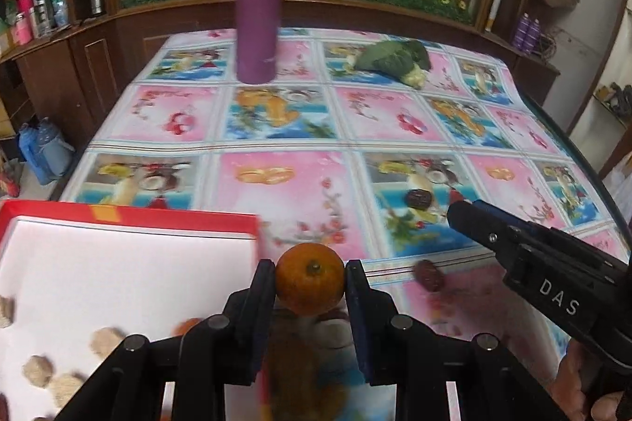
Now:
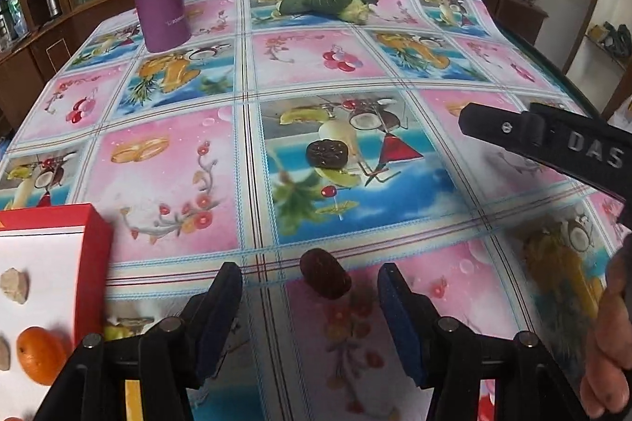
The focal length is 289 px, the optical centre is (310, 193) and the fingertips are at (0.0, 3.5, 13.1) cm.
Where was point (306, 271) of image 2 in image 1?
[419, 275]
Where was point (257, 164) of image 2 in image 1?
[370, 201]
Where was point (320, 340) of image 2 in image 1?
[427, 318]
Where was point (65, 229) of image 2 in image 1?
[220, 234]
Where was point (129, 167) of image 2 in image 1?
[259, 187]
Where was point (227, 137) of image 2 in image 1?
[343, 176]
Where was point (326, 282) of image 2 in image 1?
[431, 282]
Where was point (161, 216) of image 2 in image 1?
[302, 231]
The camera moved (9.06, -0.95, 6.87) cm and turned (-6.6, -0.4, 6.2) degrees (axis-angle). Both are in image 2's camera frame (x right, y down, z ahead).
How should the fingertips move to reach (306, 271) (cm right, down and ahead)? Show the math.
Match in image 1: (419, 275)
Lens distortion: too large to triangulate
Depth by eye ~ 13.9 cm
Right of the camera = (x - centre x) * depth / focal length = (306 - 310) * 13.9 / 289 = -0.2 cm
Down from the camera = (y - centre y) * depth / focal length = (271 - 193) * 13.9 / 289 = 3.8 cm
Offset = (right, down, depth) - fingertips = (-0.2, 3.8, 13.9) - (0.0, 3.5, 13.1) = (-0.2, 0.3, 0.8) cm
Between the fingers? maybe
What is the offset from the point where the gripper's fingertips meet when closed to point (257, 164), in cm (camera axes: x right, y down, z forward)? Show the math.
Match in image 1: (370, 201)
Lens distortion: small
With the camera's turn undone = (370, 201) rotated by (6.6, 0.4, -6.2) degrees = (371, 161)
Parallax in x = 371 - 257 = 114 px
Pixels from centre = 371 - 310 = 61 px
Depth = (focal length * move right - pixels from centre * move ahead) / parallax = (289 * 9.06 - 61 * 6.87) / 114 = (2618.34 - 419.07) / 114 = 2199.27 / 114 = 19.3 cm
Right of the camera = (x - centre x) * depth / focal length = (257 - 310) * 19.3 / 289 = -3.5 cm
Down from the camera = (y - centre y) * depth / focal length = (164 - 193) * 19.3 / 289 = -1.9 cm
Offset = (right, down, depth) - fingertips = (-3.5, -1.9, 19.3) - (0.0, 3.5, 13.1) = (-3.5, -5.4, 6.2) cm
Between the fingers? no
